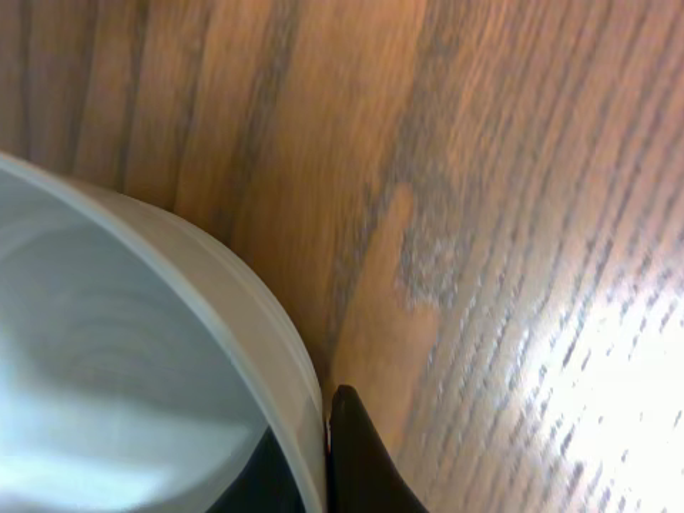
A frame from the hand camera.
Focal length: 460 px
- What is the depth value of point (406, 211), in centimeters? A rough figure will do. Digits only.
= 9
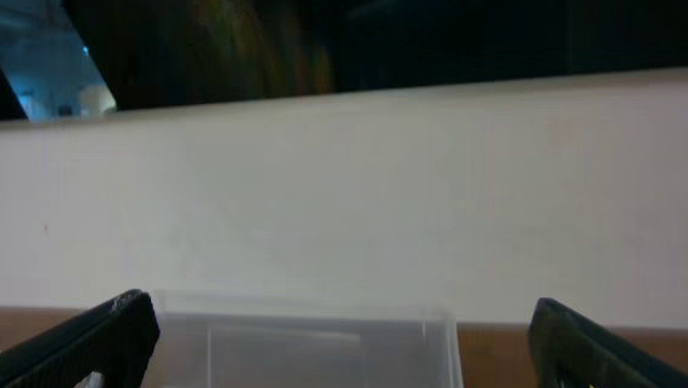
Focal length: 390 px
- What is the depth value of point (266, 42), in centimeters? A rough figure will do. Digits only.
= 61
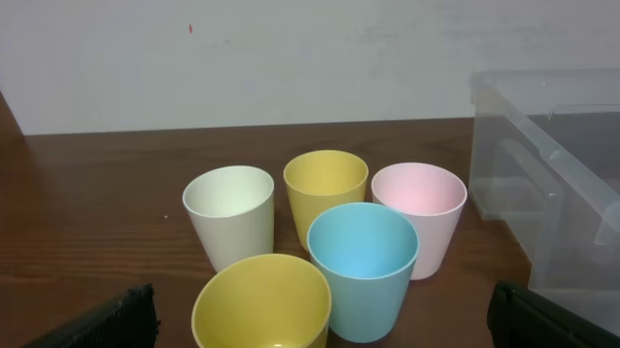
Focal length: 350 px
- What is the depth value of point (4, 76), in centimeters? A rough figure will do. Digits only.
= 57
